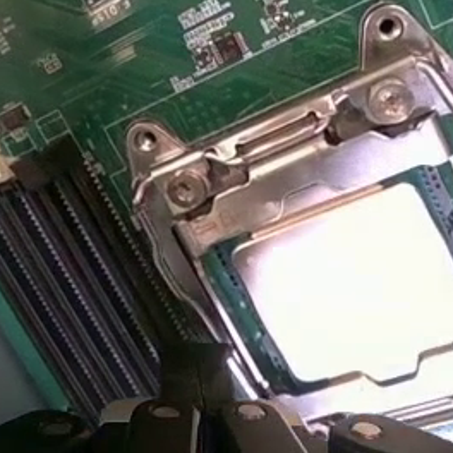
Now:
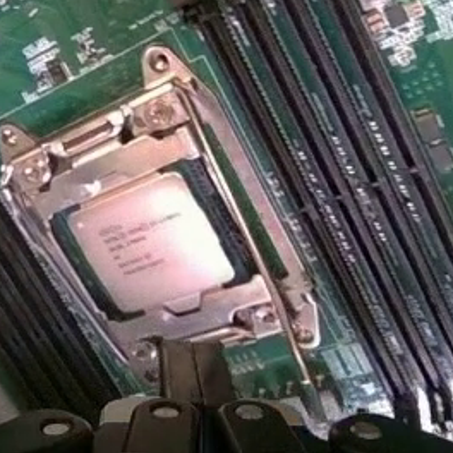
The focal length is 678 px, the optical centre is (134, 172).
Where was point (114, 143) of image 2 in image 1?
[317, 143]
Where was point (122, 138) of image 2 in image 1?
[328, 136]
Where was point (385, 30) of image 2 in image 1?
out of view
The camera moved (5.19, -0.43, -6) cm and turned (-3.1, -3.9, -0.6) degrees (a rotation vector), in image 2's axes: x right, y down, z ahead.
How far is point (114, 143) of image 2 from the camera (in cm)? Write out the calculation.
Same point in image 1: (317, 143)
Lens distortion: small
Without the rotation = (317, 143) rotated by (3.1, 3.9, 0.6) degrees = (369, 107)
Parallax in x = 369 - 114 = 255 px
Pixels from centre = 369 - 134 = 235 px
Depth = (focal length * move right - pixels from centre * move ahead) / parallax = (678 * 5.19 - 235 * (-6)) / 255 = (3518.82 - (-1410)) / 255 = 4928.82 / 255 = 19.3 cm
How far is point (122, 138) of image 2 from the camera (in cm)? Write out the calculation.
Same point in image 1: (328, 136)
Lens distortion: small
Without the rotation = (328, 136) rotated by (3.1, 3.9, 0.6) degrees = (381, 100)
Parallax in x = 381 - 122 = 259 px
Pixels from centre = 381 - 134 = 247 px
Depth = (focal length * move right - pixels from centre * move ahead) / parallax = (678 * 5.19 - 247 * (-6)) / 259 = (3518.82 - (-1482)) / 259 = 5000.82 / 259 = 19.3 cm
